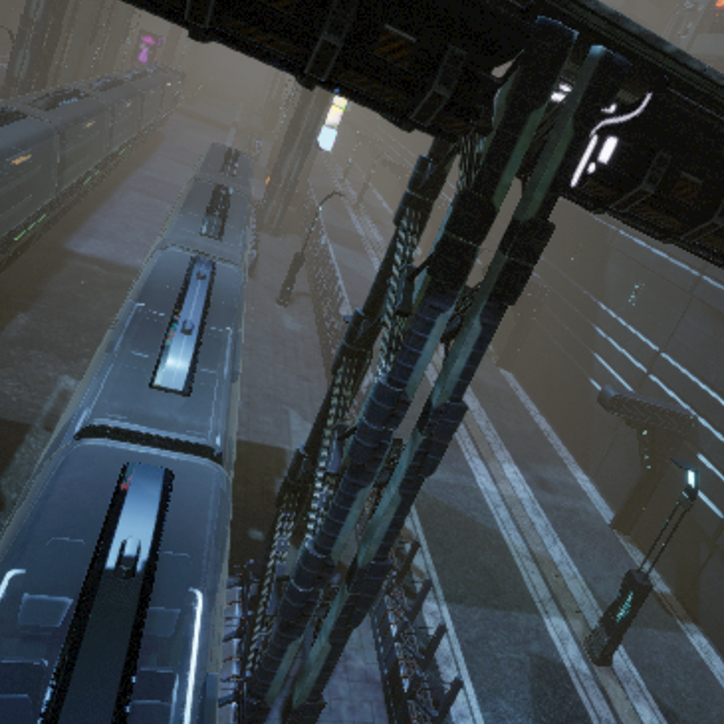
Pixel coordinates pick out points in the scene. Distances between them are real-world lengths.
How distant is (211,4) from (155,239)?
29.1 metres

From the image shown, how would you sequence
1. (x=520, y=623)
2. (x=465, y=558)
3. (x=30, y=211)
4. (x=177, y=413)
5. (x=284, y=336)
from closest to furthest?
(x=177, y=413) < (x=520, y=623) < (x=465, y=558) < (x=30, y=211) < (x=284, y=336)

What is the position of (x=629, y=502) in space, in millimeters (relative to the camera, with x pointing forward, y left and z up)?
(21621, -9320, -4816)

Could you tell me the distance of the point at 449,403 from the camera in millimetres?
9481

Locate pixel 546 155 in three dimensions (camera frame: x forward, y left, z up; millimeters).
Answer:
(8058, -2500, 2800)

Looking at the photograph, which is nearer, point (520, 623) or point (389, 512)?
point (389, 512)

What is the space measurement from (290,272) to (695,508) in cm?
1844

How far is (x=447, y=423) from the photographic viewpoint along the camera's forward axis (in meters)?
9.63

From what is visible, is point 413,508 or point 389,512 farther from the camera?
point 413,508

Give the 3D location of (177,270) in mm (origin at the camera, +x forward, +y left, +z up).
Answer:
(16624, 4513, 2391)

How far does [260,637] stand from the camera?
12.1 m

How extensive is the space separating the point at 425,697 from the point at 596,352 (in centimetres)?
1730

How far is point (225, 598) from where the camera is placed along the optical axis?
1333cm

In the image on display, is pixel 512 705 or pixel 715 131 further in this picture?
pixel 512 705

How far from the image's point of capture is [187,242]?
19311mm

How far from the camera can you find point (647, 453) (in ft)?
68.0

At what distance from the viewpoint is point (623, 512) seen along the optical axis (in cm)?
2177

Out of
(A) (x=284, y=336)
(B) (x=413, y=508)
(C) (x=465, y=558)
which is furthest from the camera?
(A) (x=284, y=336)

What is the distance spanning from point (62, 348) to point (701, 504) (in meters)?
20.9

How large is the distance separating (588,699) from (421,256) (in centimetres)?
3687

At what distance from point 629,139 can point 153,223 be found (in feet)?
105

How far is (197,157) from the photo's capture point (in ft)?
180

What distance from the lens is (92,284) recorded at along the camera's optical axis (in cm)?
2688
